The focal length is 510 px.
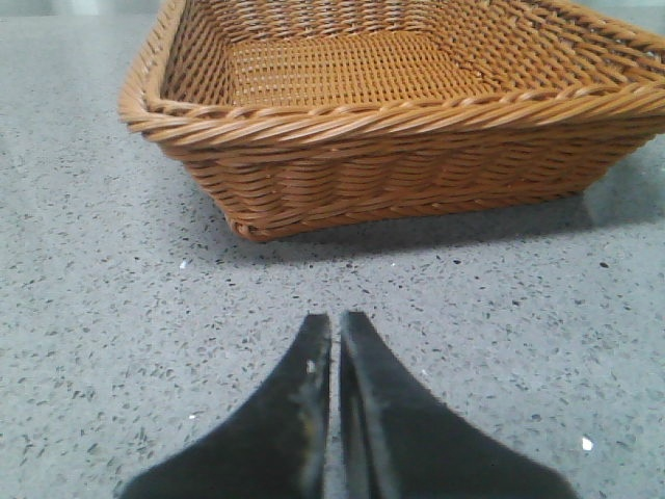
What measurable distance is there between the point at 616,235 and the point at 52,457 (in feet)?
0.74

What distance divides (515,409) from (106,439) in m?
0.12

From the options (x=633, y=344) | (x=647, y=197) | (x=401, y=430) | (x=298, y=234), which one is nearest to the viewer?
(x=401, y=430)

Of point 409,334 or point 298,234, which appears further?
point 298,234

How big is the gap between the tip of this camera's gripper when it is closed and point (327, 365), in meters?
0.03

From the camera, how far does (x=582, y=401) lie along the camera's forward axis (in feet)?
0.51

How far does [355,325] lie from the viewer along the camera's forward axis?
0.344 feet

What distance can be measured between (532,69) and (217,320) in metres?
0.24

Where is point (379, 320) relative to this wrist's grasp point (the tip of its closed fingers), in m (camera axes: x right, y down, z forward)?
(0.017, 0.000, 0.067)

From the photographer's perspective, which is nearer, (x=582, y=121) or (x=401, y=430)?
(x=401, y=430)

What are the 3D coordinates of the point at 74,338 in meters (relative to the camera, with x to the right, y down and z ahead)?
(-0.089, 0.038, 0.177)

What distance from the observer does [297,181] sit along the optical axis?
0.20m

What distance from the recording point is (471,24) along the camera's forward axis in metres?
0.38

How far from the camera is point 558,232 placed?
227 mm

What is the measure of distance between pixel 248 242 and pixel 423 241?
76mm

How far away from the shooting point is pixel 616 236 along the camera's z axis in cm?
22.4

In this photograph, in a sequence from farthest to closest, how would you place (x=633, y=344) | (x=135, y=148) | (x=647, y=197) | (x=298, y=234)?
(x=135, y=148) → (x=647, y=197) → (x=298, y=234) → (x=633, y=344)

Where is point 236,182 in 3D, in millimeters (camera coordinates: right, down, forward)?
(-37, -18, 194)

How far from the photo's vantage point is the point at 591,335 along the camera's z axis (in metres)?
0.18

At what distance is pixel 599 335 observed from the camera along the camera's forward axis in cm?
17.8

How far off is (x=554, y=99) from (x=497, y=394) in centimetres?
10.2

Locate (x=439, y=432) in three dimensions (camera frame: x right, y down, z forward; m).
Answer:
(0.014, 0.026, 0.066)

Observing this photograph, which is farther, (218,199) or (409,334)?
(218,199)

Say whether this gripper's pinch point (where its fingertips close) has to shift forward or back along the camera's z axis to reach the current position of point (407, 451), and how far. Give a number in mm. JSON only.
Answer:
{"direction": "back", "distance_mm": 56}

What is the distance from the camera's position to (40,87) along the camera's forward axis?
0.38m

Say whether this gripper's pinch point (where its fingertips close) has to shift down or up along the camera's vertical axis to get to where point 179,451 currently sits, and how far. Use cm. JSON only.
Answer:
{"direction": "down", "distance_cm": 2.9}

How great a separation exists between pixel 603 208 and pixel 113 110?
298 mm
